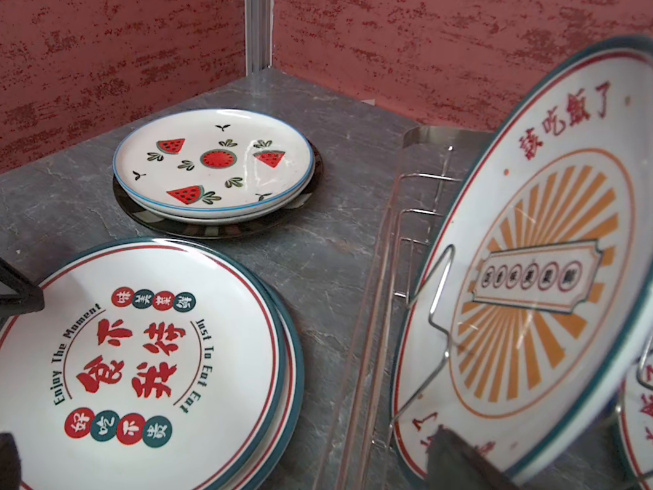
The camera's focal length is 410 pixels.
front-most of the point at (495, 33), the point at (182, 168) ... The point at (182, 168).
front-most of the point at (179, 40), the point at (142, 473) ... The point at (142, 473).
front-most of the point at (459, 447), the point at (199, 460) ... The point at (459, 447).
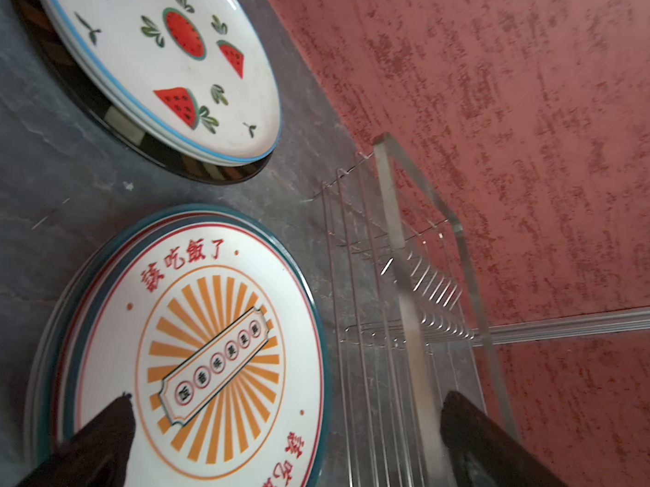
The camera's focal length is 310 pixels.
front-most of the point at (642, 274), the point at (0, 217) ... The point at (0, 217).
front-most of the point at (294, 279), the point at (312, 140) ... The point at (294, 279).
front-most of the point at (518, 260), the point at (184, 417) ... The point at (184, 417).
